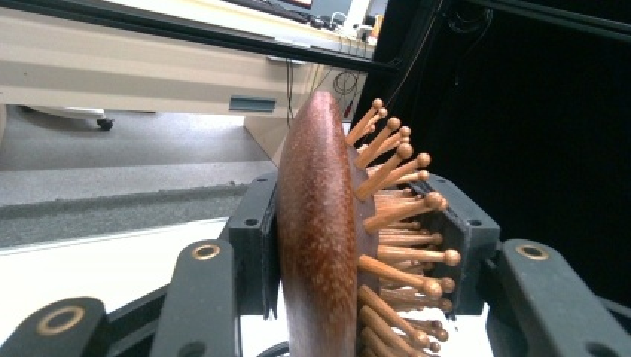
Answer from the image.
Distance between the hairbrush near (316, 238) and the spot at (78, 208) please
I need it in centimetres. Approximately 135.4 cm.
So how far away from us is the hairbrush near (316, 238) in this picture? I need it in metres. Approximately 0.072 m.
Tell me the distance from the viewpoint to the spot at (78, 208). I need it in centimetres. Approximately 112.9 cm.
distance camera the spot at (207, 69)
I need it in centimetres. Approximately 122.6 cm.
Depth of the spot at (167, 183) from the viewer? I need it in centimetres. Approximately 139.0 cm.
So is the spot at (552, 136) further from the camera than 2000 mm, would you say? No.
